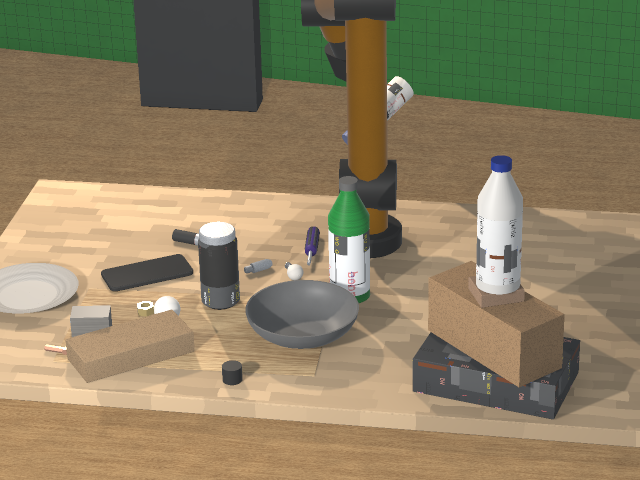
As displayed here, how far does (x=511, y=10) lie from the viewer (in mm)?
5642

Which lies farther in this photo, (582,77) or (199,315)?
(582,77)

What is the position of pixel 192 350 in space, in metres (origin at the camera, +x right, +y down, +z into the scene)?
(-0.200, 0.173, 2.894)

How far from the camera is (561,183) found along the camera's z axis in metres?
5.30

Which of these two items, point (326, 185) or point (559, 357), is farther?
point (326, 185)

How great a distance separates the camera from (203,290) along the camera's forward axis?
300.2 cm

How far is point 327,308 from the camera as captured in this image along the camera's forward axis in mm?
2978

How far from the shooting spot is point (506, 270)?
2.67 m

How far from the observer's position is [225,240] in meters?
2.95

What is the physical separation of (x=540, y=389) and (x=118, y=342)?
0.66 meters

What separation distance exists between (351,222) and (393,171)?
196 mm

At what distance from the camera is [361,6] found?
292.1 centimetres

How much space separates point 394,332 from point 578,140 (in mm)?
2730

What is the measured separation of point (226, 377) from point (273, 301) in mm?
216

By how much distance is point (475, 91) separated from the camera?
5.81 metres

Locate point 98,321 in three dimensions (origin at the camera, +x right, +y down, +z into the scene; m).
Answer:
(-0.347, 0.128, 2.898)

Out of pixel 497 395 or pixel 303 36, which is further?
pixel 303 36
